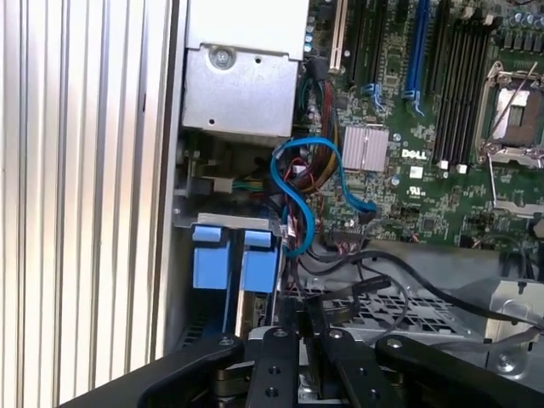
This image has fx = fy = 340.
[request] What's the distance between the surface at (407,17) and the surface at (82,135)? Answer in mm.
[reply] approx. 342 mm
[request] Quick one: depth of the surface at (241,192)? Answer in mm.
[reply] approx. 287 mm
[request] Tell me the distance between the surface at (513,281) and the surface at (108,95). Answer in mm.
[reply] approx. 413 mm
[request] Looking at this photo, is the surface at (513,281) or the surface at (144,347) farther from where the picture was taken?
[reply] the surface at (144,347)
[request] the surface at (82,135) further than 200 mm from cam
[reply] yes
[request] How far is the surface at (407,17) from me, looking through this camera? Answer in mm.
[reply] approx. 324 mm
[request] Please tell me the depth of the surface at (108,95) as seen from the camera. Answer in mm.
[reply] approx. 337 mm
